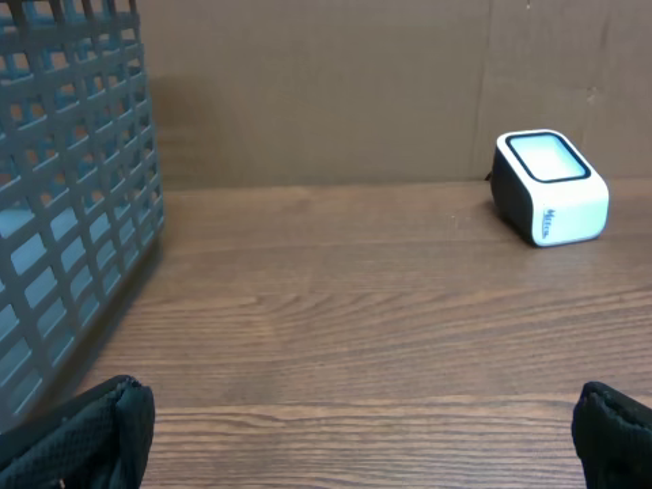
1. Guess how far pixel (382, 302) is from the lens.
~0.391 metres
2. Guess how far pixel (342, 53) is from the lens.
~0.550 metres
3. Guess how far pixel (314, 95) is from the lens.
~0.578 metres
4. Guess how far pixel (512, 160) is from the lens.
~0.462 metres
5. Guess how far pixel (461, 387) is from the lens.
~0.302 metres
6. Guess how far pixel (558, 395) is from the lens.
~0.289 metres
